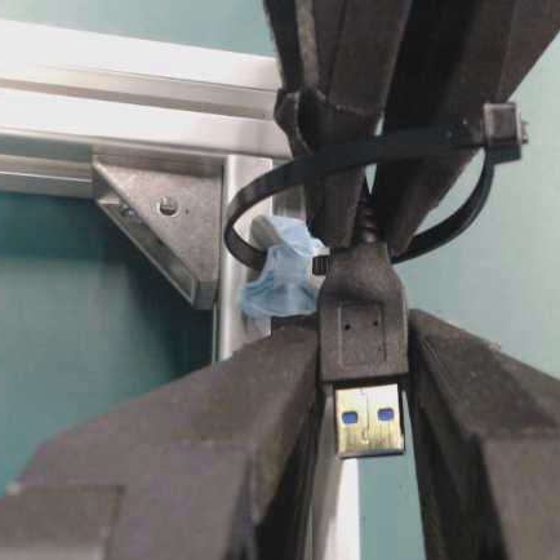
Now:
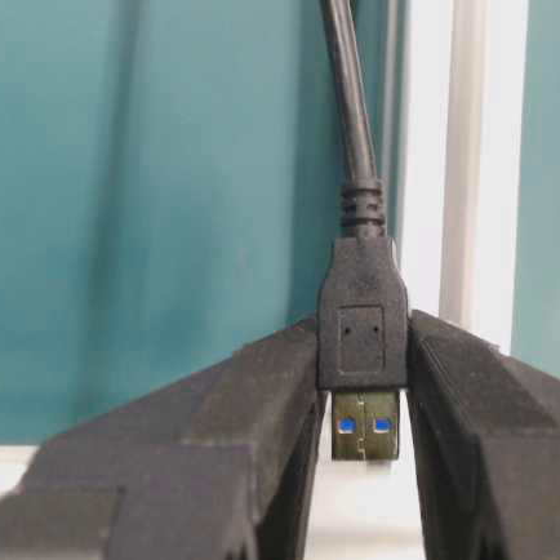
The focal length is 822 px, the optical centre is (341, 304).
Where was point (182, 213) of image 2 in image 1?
out of view
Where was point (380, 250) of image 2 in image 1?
moved
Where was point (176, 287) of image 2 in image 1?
out of view
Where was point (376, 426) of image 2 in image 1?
moved
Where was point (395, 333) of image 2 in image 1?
moved
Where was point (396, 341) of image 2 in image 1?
moved
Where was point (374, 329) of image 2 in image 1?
moved
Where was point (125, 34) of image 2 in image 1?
out of view
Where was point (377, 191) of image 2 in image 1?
moved
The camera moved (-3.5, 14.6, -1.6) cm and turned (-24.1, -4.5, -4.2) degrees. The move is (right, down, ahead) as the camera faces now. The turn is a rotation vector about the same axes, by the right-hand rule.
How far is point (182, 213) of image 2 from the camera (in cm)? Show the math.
Same point in image 1: out of view, so can't triangulate
Depth by eye ≈ 20.1 cm
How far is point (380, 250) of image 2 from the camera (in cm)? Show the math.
Same point in image 1: it moved, so can't triangulate
Depth by eye ≈ 12.9 cm
